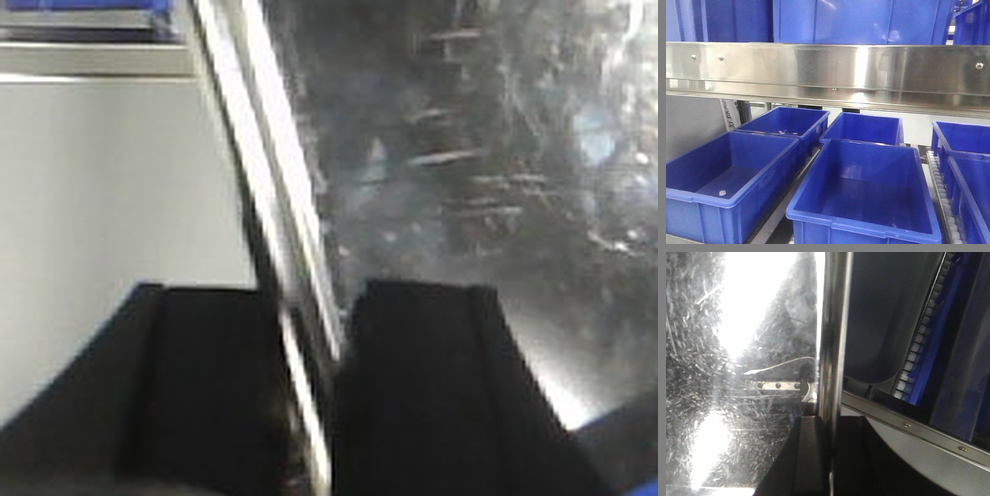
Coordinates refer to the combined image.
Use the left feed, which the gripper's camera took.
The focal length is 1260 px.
Relative to the camera, the spot at <501, 77> sits at a depth of 15cm.
The distance from the spot at <501, 77> to the spot at <159, 415> is 8cm.
The spot at <266, 415> has a depth from the camera of 10cm.
Weighing the spot at <159, 415> against the spot at <123, 144> for camera distance, the nearer is the spot at <159, 415>.
The 3D distance between the spot at <123, 144> and the spot at <638, 471> comes to 91cm.
Comparing the spot at <638, 471> with the spot at <369, 19>, the object at greater depth is the spot at <638, 471>.
The z-distance from the camera to the spot at <521, 366> is 10cm.
